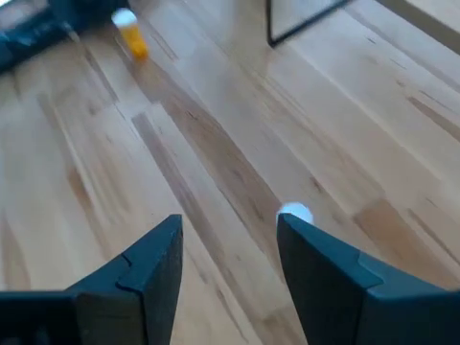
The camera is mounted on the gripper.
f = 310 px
| measured fingertip distance to the orange bottle near (124, 17) | 38.1 cm. |
